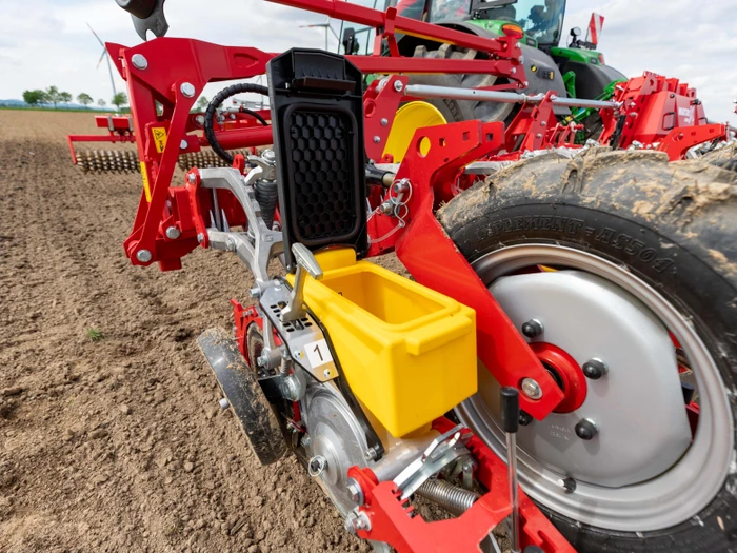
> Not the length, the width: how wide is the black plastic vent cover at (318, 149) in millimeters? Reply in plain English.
The black plastic vent cover at (318, 149) has a width of 208 millimeters.
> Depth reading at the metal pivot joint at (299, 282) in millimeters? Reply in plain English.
From the lens, the metal pivot joint at (299, 282) is about 1087 millimeters away.
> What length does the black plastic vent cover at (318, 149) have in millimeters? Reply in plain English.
The longest visible dimension of the black plastic vent cover at (318, 149) is 466 millimeters.
